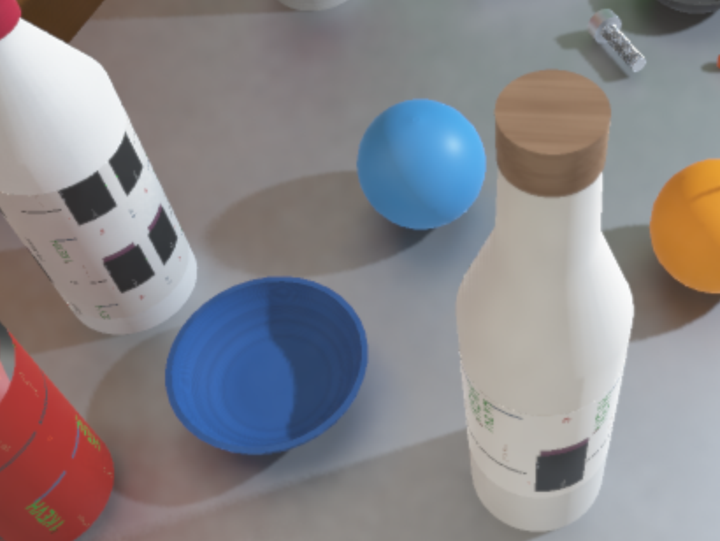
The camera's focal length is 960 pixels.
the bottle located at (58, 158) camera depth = 40.3 cm.
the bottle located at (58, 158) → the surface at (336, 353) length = 15.3 cm.
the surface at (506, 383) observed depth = 31.0 cm.
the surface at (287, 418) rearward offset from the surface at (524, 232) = 19.4 cm.
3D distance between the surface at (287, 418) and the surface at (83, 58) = 18.1 cm.
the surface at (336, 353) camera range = 47.2 cm.
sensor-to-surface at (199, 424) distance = 44.8 cm.
